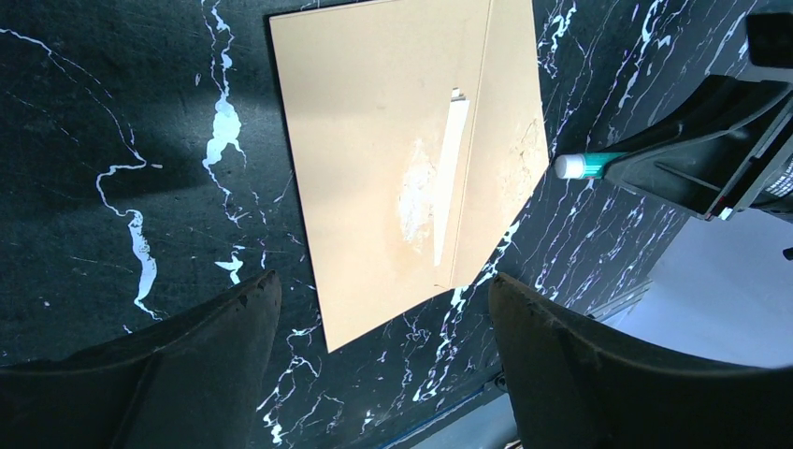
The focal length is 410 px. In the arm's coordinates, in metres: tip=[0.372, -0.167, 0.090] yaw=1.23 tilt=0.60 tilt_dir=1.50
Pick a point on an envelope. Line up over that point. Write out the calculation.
Envelope: at (409, 79)
Going straight down, the gripper lands at: (304, 184)
Gap right in the picture ≈ 0.058 m
Gap up in the picture ≈ 0.039 m
Picture right, in the arm's axes = (cos(yaw), sin(yaw)) = (cos(1.23), sin(1.23)) = (0.334, 0.942)
Picture up, in the arm's axes = (-sin(yaw), cos(yaw)) = (-0.942, 0.334)
Move = gap right × picture right + gap up × picture up = 0.058 × (0.334, 0.942) + 0.039 × (-0.942, 0.334) = (-0.017, 0.068) m
New position = tip + move = (0.372, -0.167) + (-0.017, 0.068) = (0.355, -0.099) m
Length of the move = √((-0.017)² + 0.068²) = 0.070 m
Lined up already (within 0.02 m)? 0.070 ≥ 0.02, so no
